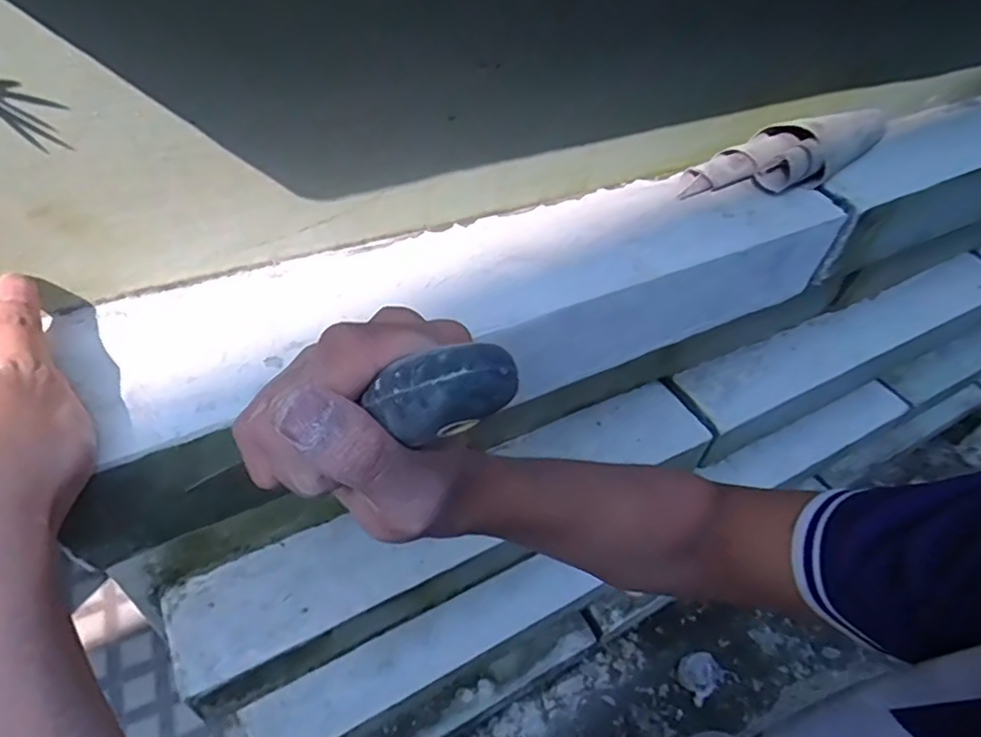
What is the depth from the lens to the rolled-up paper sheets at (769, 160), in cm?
45.5
